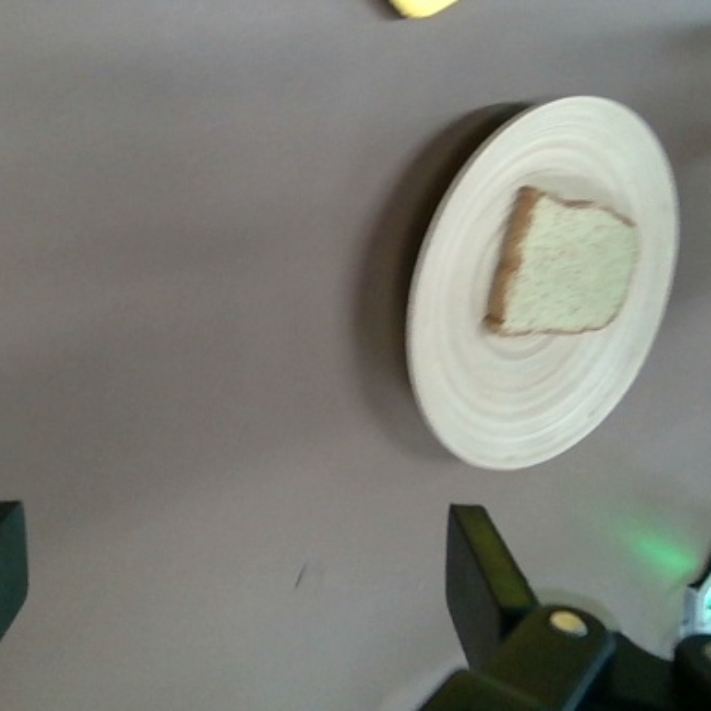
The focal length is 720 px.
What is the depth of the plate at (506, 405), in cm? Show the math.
Physical span ≈ 29.8 cm
Edge pixels: (480, 466), (602, 98)
Apparent span = sqrt((602 - 480)^2 + (466 - 98)^2) = 388 px
Distance = focal length * physical span / apparent span = 720 * 29.8 / 388 = 55.3 cm
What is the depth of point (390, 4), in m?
0.47
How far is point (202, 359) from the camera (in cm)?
45.8
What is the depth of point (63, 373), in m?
0.41
